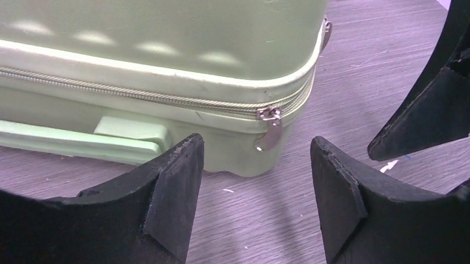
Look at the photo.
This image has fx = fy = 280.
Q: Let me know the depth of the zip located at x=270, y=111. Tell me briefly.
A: The zip located at x=270, y=111 sits 158 mm from the camera.
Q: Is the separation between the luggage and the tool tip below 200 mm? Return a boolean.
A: true
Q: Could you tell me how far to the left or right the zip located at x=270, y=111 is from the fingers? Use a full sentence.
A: To be in line with the zip located at x=270, y=111, the fingertips should slide 7 mm right.
